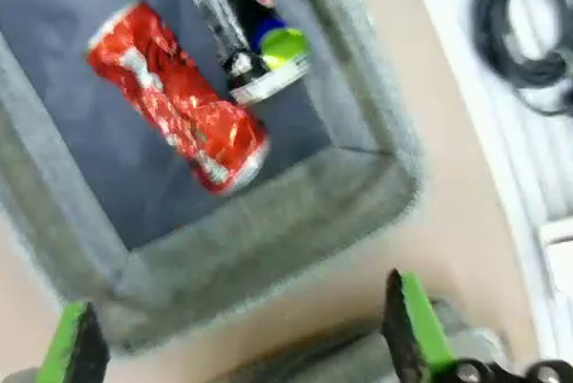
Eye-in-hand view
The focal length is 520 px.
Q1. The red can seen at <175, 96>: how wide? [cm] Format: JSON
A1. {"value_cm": 4.2}

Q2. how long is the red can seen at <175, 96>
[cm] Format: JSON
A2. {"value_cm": 12.4}

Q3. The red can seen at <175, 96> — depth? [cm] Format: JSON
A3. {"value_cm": 29.9}

